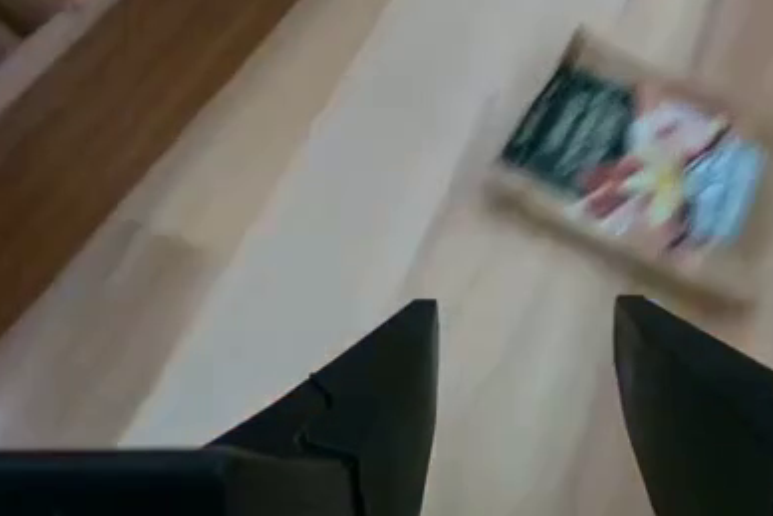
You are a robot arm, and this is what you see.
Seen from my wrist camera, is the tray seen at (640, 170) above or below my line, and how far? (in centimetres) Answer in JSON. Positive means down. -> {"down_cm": -0.5}
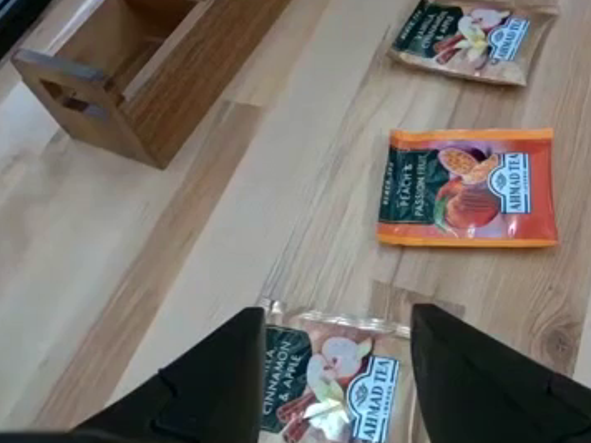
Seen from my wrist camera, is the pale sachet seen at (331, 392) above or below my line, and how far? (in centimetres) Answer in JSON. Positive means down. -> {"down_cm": 7.2}
